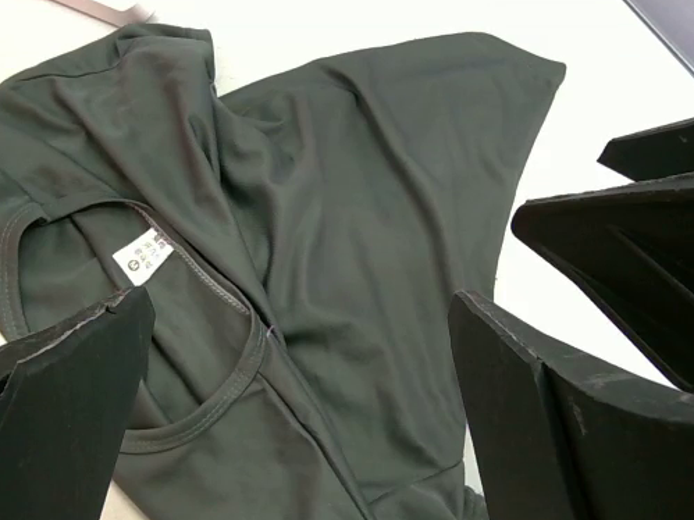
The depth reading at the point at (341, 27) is 47.2 cm.
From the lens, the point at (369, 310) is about 35.9 cm away.
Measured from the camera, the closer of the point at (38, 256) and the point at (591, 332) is the point at (38, 256).
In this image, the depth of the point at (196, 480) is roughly 28.7 cm.
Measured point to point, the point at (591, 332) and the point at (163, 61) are 35.3 cm apart.
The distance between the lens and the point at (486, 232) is 40.9 cm.
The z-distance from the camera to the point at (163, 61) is 36.0 cm.
